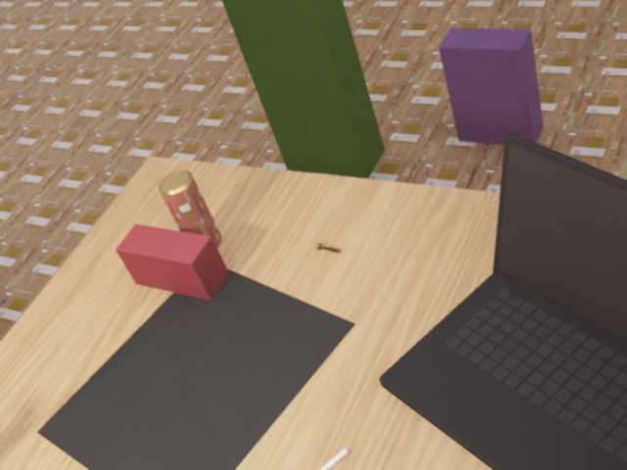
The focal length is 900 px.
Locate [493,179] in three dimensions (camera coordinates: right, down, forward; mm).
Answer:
(520, -160, 2594)

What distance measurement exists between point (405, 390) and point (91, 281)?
22.44 inches

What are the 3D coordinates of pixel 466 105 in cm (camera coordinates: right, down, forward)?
(45.0, -38.1, 263.6)

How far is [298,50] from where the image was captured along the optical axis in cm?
248.6

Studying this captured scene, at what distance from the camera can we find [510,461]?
969mm

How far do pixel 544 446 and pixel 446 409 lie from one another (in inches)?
4.75

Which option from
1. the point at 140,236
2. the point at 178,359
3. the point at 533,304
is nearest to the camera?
the point at 533,304

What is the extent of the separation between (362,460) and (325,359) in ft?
0.532

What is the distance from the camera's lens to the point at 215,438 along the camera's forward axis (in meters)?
1.114

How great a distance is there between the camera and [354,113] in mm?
2607

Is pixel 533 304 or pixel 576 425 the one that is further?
pixel 533 304

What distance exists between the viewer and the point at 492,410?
102.1 cm

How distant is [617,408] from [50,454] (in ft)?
2.323

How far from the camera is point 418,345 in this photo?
1.117 m

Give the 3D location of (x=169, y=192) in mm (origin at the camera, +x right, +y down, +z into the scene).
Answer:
(-205, -61, 1281)

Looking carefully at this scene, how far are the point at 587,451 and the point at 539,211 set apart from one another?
0.282 metres

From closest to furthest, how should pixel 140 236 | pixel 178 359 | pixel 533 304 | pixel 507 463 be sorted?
pixel 507 463, pixel 533 304, pixel 178 359, pixel 140 236

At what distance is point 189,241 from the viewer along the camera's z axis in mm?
1274

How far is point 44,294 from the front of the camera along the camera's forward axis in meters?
1.407

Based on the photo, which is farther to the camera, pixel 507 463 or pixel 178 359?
pixel 178 359

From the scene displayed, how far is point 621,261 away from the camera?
994 millimetres

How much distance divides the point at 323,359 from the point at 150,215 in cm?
46.8
